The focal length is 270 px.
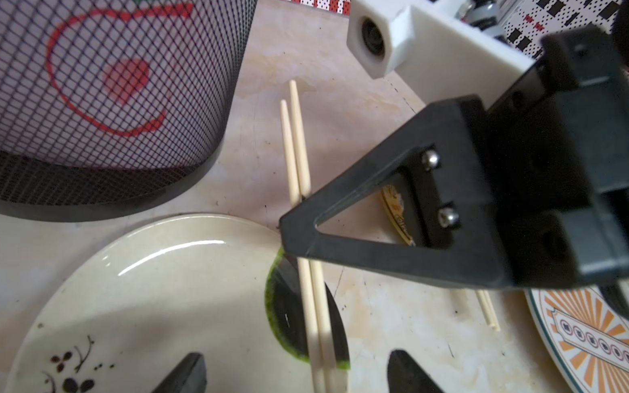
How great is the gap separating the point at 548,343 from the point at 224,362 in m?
0.238

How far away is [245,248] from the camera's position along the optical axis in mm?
173

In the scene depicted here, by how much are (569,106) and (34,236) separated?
238 mm

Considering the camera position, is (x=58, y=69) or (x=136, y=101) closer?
(x=58, y=69)

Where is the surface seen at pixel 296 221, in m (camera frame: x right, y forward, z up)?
(-0.007, 0.106, -0.010)

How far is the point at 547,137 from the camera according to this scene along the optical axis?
88 millimetres

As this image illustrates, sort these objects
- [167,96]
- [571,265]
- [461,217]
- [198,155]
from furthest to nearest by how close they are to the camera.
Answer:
1. [198,155]
2. [167,96]
3. [461,217]
4. [571,265]

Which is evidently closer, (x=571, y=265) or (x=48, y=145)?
(x=571, y=265)

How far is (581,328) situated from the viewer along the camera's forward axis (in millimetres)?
262

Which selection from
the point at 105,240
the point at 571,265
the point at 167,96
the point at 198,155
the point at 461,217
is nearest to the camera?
the point at 571,265

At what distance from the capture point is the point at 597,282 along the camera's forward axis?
0.254ft

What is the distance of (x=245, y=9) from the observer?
13.7cm

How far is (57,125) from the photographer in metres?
0.110

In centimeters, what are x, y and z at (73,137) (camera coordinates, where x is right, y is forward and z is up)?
(-11.0, 11.7, 2.5)

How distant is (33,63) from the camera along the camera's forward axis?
89 millimetres

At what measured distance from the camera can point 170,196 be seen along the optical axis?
7.07 inches

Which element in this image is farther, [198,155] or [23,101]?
[198,155]

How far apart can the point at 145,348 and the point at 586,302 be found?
1.277ft

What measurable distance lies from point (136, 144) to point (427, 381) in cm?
15.6

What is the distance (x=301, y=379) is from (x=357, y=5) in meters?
0.180

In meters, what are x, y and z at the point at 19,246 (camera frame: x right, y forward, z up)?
(-0.158, 0.133, -0.025)

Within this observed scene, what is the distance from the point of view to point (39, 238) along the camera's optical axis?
0.139 metres

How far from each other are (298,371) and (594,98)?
0.160 m
